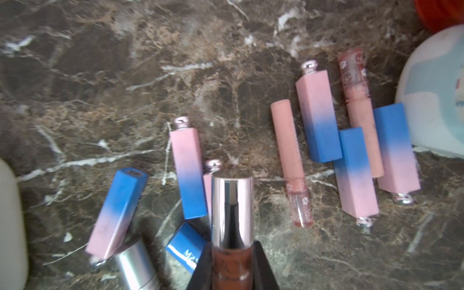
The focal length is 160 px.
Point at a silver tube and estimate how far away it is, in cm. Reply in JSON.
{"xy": [232, 231], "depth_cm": 7.9}
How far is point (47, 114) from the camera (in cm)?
15.4
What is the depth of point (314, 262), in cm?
15.5
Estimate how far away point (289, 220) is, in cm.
15.5
